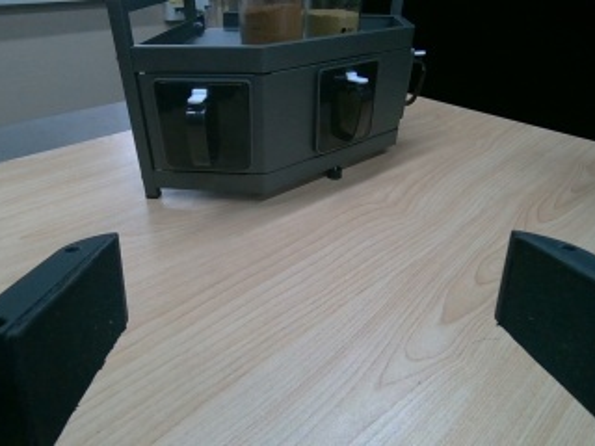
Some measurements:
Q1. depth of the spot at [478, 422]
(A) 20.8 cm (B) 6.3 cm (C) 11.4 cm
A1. A

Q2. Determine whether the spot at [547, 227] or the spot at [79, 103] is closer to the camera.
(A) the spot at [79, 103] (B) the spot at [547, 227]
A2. B

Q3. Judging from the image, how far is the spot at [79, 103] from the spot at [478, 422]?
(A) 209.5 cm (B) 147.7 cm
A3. B

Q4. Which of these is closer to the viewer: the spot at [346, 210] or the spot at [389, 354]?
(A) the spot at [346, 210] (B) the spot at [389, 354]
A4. B

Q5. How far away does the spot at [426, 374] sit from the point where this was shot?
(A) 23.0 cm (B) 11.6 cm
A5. A

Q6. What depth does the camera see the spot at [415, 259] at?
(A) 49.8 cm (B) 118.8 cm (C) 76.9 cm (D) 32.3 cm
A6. D

